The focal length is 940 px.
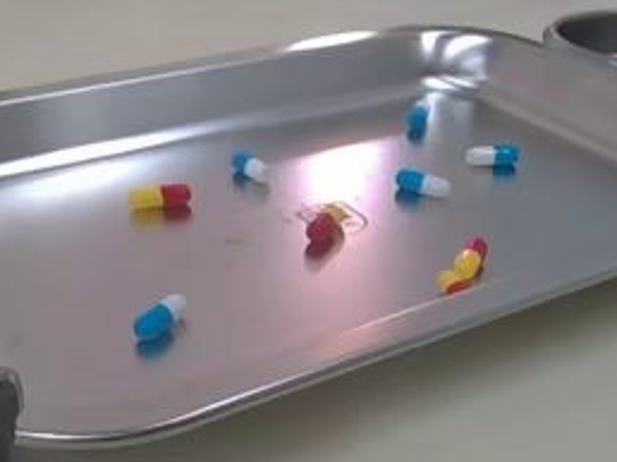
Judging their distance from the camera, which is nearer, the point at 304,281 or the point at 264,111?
the point at 304,281

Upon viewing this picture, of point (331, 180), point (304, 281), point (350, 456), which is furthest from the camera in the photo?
point (331, 180)

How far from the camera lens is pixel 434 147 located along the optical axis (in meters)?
0.39

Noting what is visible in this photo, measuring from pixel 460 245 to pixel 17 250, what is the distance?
14.6 cm

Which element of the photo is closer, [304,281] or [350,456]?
[350,456]

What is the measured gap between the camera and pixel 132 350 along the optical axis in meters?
0.25

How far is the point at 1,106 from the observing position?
1.160 feet

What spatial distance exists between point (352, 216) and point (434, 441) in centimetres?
12.9

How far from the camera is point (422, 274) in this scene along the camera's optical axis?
0.30 m

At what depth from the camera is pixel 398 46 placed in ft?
1.50

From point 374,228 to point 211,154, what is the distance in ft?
0.28

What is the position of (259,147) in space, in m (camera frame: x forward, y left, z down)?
(0.388, 0.020, -0.033)

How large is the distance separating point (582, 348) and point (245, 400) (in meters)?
0.10

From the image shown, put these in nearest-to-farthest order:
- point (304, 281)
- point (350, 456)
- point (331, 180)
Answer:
point (350, 456) → point (304, 281) → point (331, 180)

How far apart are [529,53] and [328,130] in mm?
99

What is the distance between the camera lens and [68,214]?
32.5 centimetres

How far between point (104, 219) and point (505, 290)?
150mm

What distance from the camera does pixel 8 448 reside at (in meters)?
0.10

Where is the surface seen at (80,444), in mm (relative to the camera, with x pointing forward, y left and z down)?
(187, 47, 43)

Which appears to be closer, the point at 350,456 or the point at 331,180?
the point at 350,456

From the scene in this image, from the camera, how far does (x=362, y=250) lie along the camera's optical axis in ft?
1.03

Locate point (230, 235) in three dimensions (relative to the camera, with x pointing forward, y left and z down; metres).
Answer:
(0.321, 0.027, 0.002)

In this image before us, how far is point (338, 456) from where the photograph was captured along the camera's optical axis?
8.41 inches
